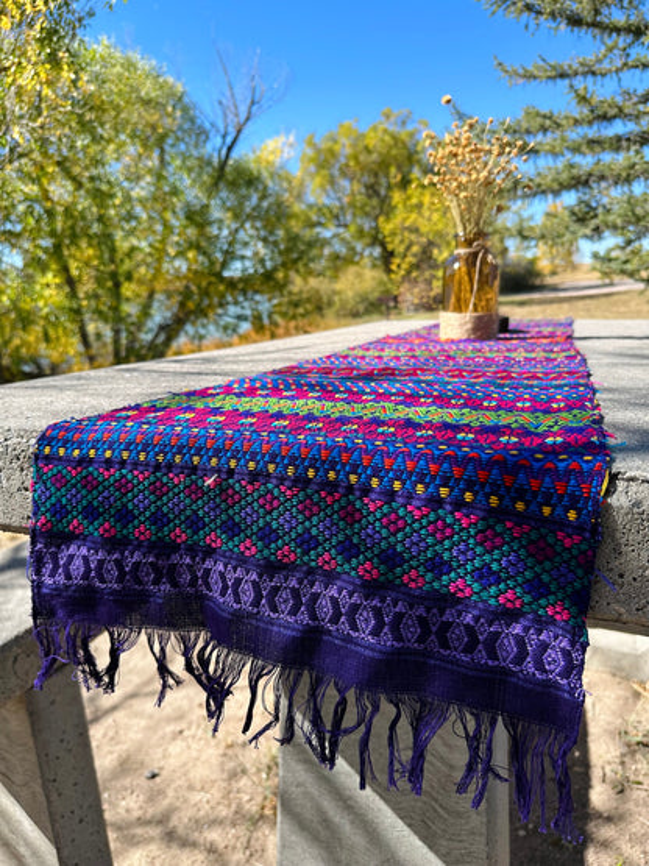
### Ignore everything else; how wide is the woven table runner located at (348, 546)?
35.0 centimetres

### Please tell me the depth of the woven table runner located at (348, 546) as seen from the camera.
50.1 centimetres

